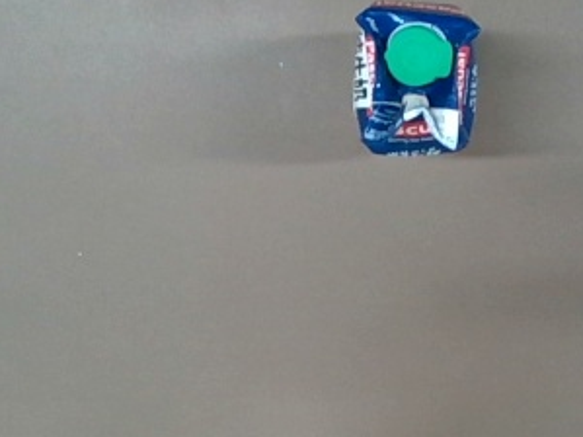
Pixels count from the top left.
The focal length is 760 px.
Operator: Find the depth of the surface at (x=252, y=369).
Options: 28.5 cm | 42.9 cm | 64.7 cm | 97.5 cm
Robot: 64.7 cm
Operator: Give me the range from the camera to the surface at (x=256, y=209).
Options: 30.4 cm | 62.0 cm
Robot: 62.0 cm
Operator: From the camera, how far is the surface at (x=371, y=207)?
Options: 60.7 cm | 116.5 cm
Robot: 60.7 cm
Operator: I'd like to know the distance between the surface at (x=256, y=209) and the surface at (x=41, y=326).
Options: 32.4 cm | 13.9 cm | 21.2 cm
Robot: 21.2 cm
Operator: What is the distance between the camera and the surface at (x=215, y=369)?
Options: 65.1 cm | 99.4 cm
Robot: 65.1 cm
Operator: Can you tell how far the surface at (x=385, y=205) is from the camera?
Options: 258.8 cm | 125.1 cm | 60.5 cm | 535.2 cm
Robot: 60.5 cm
Operator: From where this photo was taken, how far away is the surface at (x=310, y=59)?
Options: 59.1 cm | 125.7 cm
Robot: 59.1 cm
